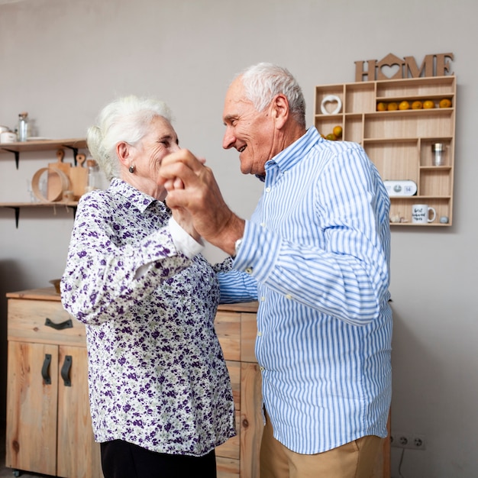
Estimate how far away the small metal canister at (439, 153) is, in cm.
270.7
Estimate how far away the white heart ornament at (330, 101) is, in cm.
288.7
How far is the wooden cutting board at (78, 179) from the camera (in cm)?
340.6
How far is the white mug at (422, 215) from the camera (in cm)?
272.5
